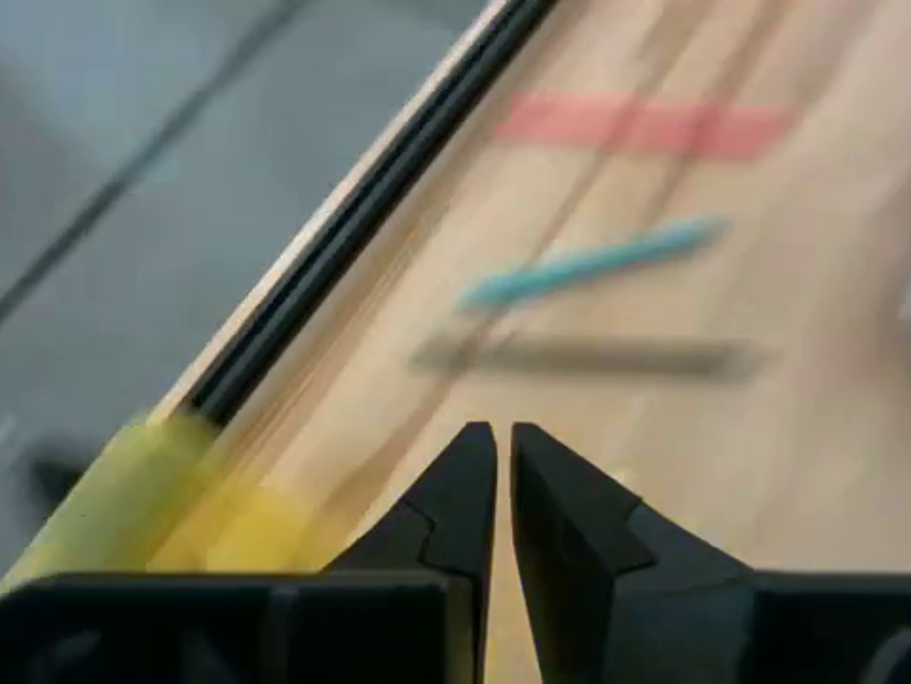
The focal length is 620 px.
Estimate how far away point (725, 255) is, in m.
0.324
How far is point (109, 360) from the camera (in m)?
1.464
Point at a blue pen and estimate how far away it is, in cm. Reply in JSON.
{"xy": [680, 238], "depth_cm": 33.3}
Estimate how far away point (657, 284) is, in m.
0.324
